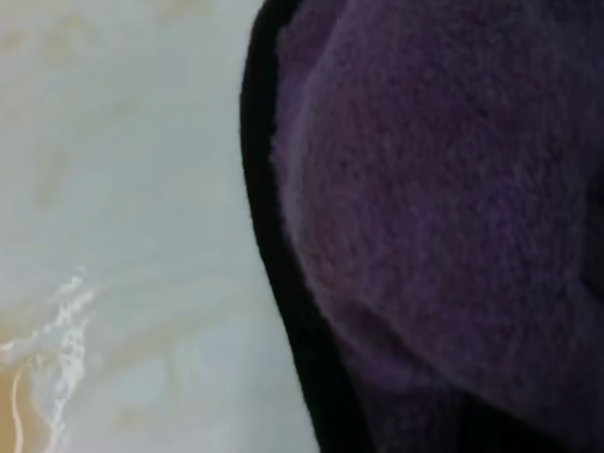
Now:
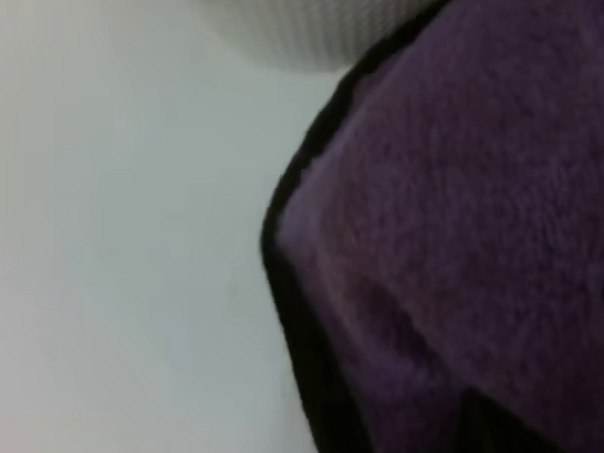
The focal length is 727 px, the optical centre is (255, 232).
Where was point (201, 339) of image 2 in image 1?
out of view
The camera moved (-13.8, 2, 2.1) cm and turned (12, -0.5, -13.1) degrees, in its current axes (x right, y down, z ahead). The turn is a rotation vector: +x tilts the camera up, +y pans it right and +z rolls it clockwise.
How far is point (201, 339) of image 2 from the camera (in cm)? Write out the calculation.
Match in image 1: out of view, so can't triangulate
Depth by eye: about 15.0 cm
